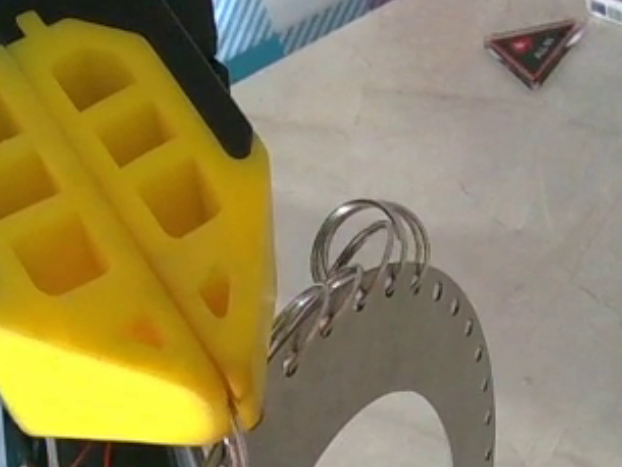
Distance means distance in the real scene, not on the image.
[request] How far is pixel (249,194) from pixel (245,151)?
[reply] Looks like 7 millimeters.
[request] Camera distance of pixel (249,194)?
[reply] Somewhere near 114 millimeters.
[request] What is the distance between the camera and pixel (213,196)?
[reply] Around 114 millimeters.
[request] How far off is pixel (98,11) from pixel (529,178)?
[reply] Around 419 millimeters, point to point.
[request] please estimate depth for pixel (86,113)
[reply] Pixel (86,113) sits about 115 millimeters away.
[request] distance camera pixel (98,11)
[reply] It's 125 millimeters away.
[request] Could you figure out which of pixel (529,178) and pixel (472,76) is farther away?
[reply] The more distant is pixel (472,76).
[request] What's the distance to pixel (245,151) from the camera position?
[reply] It's 117 millimeters away.
